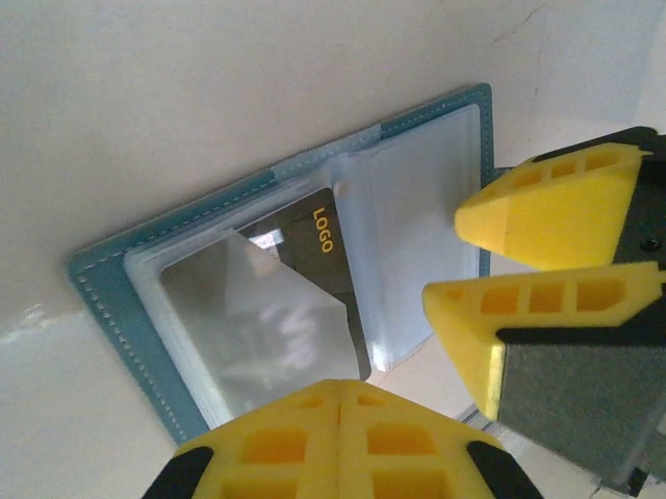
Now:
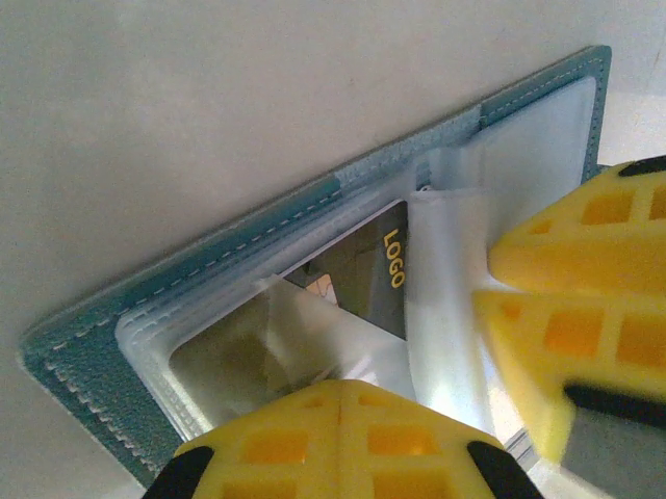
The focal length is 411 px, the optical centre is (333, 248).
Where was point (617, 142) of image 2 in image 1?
[515, 155]
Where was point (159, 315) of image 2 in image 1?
[153, 250]
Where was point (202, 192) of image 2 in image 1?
[180, 175]
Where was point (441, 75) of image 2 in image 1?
[347, 103]
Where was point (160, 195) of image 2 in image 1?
[154, 176]
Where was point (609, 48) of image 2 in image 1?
[488, 85]
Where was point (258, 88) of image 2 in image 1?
[215, 112]
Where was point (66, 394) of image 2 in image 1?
[90, 301]
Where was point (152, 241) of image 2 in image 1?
[148, 205]
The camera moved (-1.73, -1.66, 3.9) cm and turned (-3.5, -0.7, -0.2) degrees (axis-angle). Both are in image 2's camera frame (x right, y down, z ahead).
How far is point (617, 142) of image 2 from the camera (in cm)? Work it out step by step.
Match in image 1: (515, 155)
Lens distortion: small
Corrected for the turn = (515, 155) rotated by (3.5, 0.7, 0.2) degrees = (524, 128)
Shift in x = 524 - 617 = -93 px
Pixels from centre = 524 - 333 = 191 px
Depth = (focal length × move right - pixels from centre × move ahead) / shift = (411 × (-1.73) - 191 × 3.9) / (-93) = (-711.03 - 744.9) / (-93) = -1455.93 / (-93) = 15.7 cm
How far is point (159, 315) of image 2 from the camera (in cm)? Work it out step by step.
Match in image 1: (153, 250)
Lens distortion: small
Corrected for the turn = (153, 250) rotated by (3.5, 0.7, 0.2) degrees = (159, 224)
Shift in y = 224 - 315 = -91 px
Pixels from centre = 224 - 248 = -24 px
Depth = (focal length × move down - pixels from centre × move ahead) / shift = (411 × (-1.66) - (-24) × 3.9) / (-91) = (-682.26 - (-93.6)) / (-91) = -588.66 / (-91) = 6.5 cm
